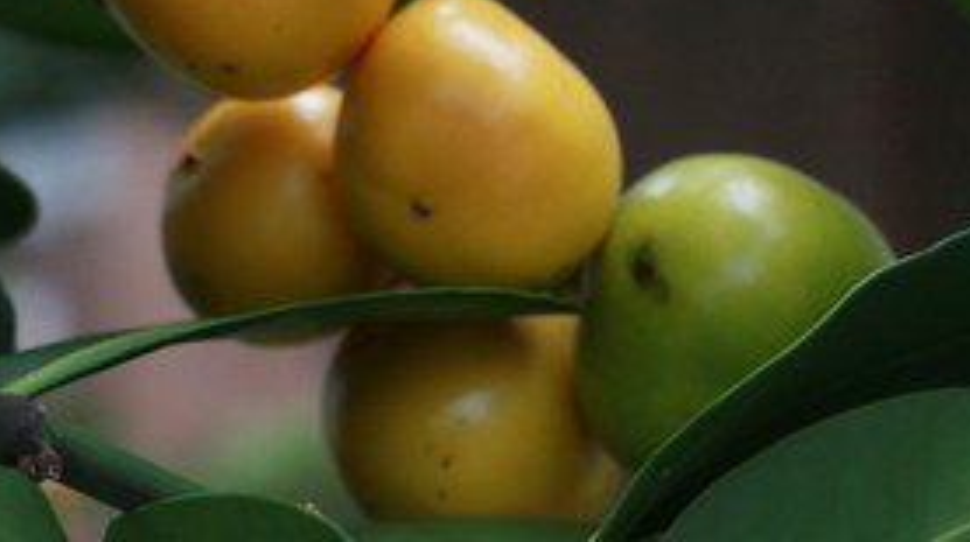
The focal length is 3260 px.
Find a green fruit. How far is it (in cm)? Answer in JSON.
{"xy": [709, 288], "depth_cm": 34.5}
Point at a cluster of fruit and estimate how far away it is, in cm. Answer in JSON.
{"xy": [442, 92], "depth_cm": 34.4}
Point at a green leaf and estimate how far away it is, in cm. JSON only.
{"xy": [295, 316], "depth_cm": 32.9}
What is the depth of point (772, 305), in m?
0.348
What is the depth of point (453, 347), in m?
0.360
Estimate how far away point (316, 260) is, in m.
0.365
